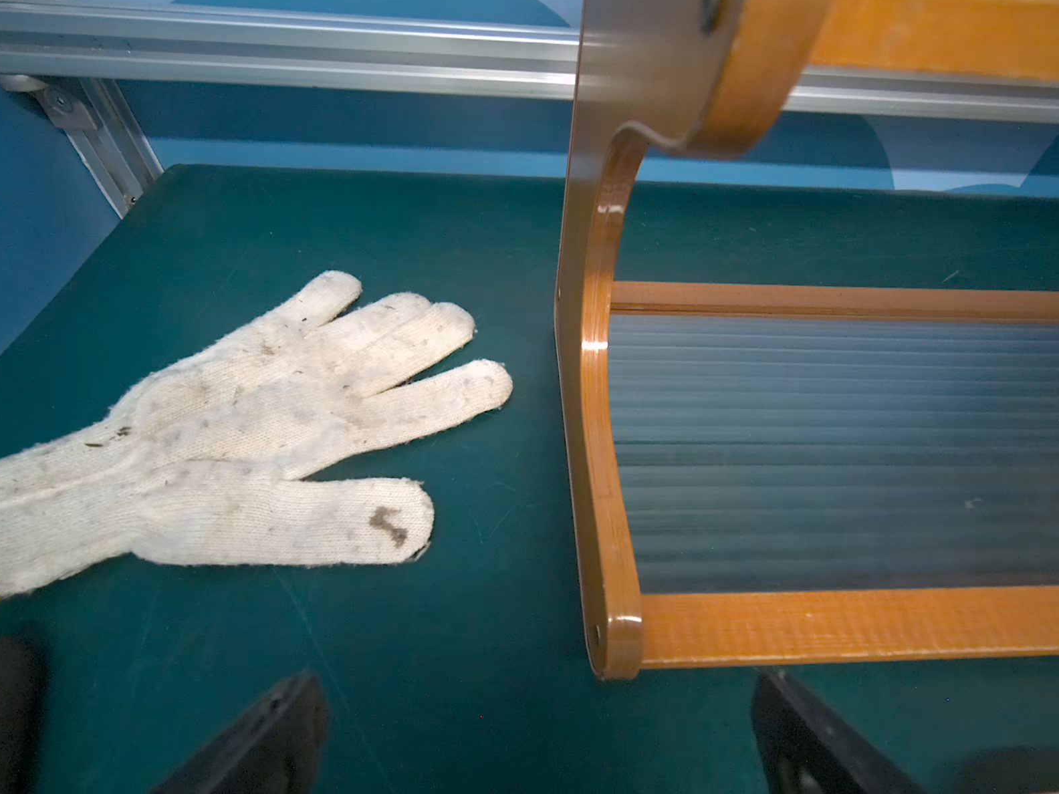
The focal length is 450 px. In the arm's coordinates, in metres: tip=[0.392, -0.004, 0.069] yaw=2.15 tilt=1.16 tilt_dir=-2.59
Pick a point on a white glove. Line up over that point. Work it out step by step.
White glove: pixel (170, 483)
Spot straight below the gripper: (530, 723)
Offset right in the image ≈ -0.139 m
Offset up in the image ≈ 0.072 m
Image right, in the arm's axes = (cos(yaw), sin(yaw)) = (cos(2.15), sin(2.15)) = (-0.547, 0.837)
Image up, in the arm's axes = (-sin(yaw), cos(yaw)) = (-0.837, -0.547)
Move = offset right × image right + offset up × image up = -0.139 × (-0.547, 0.837) + 0.072 × (-0.837, -0.547) = (0.016, -0.156) m
New position = tip + move = (0.392, -0.004) + (0.016, -0.156) = (0.408, -0.160) m
Length of the move = √(0.016² + (-0.156)²) = 0.157 m
Lined up before the move (within 0.02 m)? 0.157 ≥ 0.02, so no
